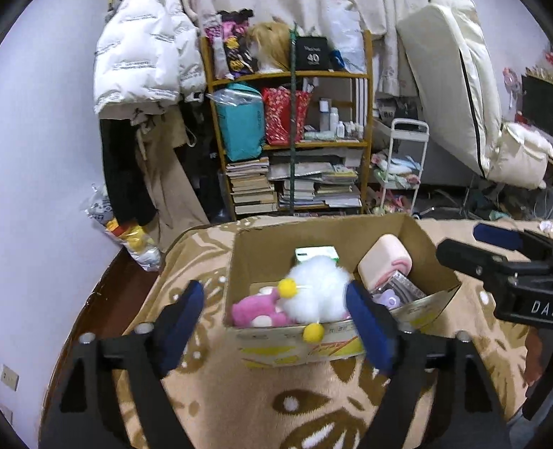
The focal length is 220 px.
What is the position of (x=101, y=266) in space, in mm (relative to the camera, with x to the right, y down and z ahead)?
(-855, 209, 813)

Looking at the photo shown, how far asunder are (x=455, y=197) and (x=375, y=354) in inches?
67.44

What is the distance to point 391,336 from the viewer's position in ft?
0.215

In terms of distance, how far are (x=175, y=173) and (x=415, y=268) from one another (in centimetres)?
91.0

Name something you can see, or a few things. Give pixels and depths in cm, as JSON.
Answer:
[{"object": "white fluffy toy", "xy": [316, 295], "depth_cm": 15.7}, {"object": "pink plush", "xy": [252, 310], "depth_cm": 18.6}, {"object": "cardboard box", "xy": [417, 235], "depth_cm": 25.0}, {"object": "blanket", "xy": [243, 402], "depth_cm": 19.2}]

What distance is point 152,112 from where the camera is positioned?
637 mm

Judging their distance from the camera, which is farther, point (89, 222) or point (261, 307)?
point (89, 222)

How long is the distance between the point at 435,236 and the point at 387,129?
0.549 m

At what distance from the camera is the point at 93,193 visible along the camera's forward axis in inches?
28.01

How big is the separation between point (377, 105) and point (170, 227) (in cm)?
116.4

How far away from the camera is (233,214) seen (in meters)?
1.103

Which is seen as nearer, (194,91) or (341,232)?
(341,232)

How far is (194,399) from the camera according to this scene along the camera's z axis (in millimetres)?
195

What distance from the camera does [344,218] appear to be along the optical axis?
275mm

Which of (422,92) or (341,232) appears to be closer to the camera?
(341,232)

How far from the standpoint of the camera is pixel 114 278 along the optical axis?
87.5 centimetres

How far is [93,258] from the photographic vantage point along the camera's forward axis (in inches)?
29.80

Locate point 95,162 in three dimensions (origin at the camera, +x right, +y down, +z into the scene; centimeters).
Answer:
(-82.7, -28.3, 72.5)
